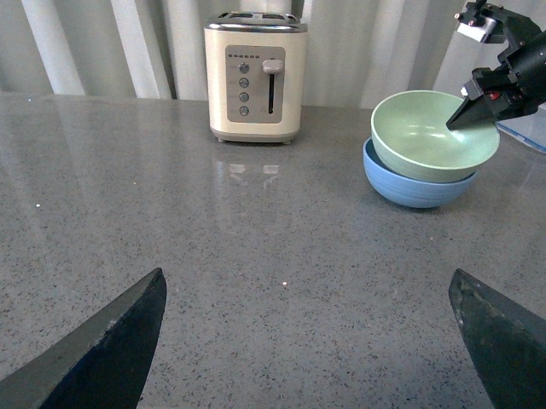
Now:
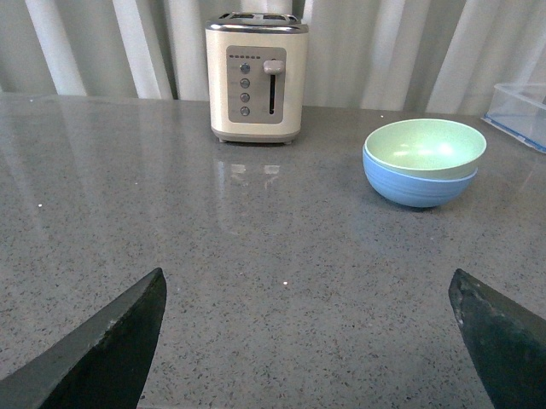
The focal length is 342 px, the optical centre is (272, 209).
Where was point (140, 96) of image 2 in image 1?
[138, 96]
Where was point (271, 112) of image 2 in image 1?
[270, 112]
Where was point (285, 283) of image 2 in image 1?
[284, 283]
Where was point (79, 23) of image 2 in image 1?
[78, 22]
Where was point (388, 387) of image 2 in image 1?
[388, 388]
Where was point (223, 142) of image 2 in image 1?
[222, 142]
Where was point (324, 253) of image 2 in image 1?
[323, 253]
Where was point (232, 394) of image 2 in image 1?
[231, 396]
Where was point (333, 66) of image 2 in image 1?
[332, 65]
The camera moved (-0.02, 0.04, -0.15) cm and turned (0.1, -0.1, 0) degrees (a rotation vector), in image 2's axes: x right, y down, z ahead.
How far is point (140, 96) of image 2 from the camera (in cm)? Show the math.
Same point in image 1: (138, 96)
Lens distortion: small
Without the rotation = (138, 96) rotated by (-0.1, 0.1, 0) degrees = (139, 97)
Shift in x = 139 − 140 = -1 px, too small to triangulate
Depth by eye ≈ 79.3 cm
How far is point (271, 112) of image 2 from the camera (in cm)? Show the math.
Same point in image 1: (270, 112)
Lens distortion: small
Without the rotation = (270, 112) rotated by (-0.1, 0.1, 0) degrees = (271, 113)
Shift in y = 113 − 112 = 1 px, too small to triangulate
Depth by eye ≈ 52.3 cm
